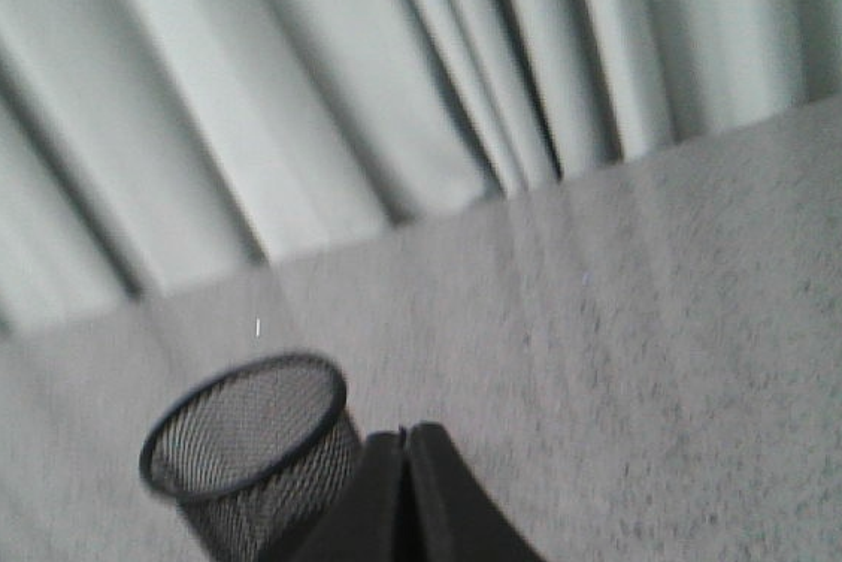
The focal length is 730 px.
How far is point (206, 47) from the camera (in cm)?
62.3
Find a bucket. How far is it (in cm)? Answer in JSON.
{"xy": [247, 441], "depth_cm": 34.4}
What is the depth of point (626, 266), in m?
0.490
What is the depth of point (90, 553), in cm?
40.4
